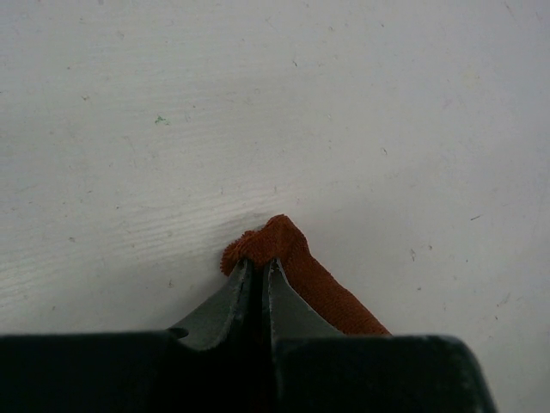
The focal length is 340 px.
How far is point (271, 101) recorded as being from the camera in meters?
0.185

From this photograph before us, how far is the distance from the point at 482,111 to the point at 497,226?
0.089 metres

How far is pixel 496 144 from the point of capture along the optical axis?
251 millimetres

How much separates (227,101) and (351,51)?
0.309 ft

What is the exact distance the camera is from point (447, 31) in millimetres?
255

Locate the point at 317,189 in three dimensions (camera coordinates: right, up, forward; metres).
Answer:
(0.020, 0.011, 0.185)

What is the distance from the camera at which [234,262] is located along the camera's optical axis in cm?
15.2

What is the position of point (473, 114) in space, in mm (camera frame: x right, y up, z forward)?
(143, 70, 247)

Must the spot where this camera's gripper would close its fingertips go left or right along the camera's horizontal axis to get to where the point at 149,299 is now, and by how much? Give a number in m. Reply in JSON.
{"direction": "left", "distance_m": 0.048}

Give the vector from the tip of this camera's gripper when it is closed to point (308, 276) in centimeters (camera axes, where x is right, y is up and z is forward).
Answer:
(2.2, -0.9, 1.9)

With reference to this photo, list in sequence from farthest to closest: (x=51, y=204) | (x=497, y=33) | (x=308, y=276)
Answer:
1. (x=497, y=33)
2. (x=308, y=276)
3. (x=51, y=204)

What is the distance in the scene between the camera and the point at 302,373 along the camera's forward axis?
3.1cm

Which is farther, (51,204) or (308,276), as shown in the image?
(308,276)

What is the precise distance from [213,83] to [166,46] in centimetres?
2.9

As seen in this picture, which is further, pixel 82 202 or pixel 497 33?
pixel 497 33

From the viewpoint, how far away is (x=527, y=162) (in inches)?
10.28

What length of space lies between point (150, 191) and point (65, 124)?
0.046m

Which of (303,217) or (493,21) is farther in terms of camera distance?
(493,21)

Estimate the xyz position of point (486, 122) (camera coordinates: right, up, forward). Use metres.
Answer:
(0.156, 0.066, 0.252)

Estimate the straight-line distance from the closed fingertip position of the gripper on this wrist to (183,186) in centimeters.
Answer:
5.3

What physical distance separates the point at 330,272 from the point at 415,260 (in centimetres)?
5.9

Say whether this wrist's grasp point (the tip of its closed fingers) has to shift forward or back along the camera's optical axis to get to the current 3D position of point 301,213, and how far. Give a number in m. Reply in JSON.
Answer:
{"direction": "forward", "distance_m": 0.030}

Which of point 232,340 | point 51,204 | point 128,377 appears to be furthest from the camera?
point 51,204

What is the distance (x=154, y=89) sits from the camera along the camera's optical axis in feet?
0.530

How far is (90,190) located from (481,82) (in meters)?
0.281

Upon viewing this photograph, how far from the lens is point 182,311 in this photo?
0.147 metres

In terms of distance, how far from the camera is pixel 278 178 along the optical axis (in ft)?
0.581
